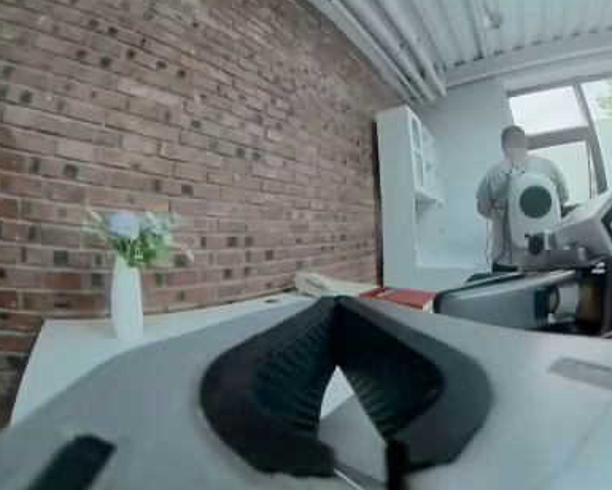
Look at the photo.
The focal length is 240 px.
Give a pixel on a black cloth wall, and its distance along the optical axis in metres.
No black cloth wall visible
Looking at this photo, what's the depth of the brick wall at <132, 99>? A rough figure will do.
0.6 m
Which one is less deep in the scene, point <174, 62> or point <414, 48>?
Point <174, 62>
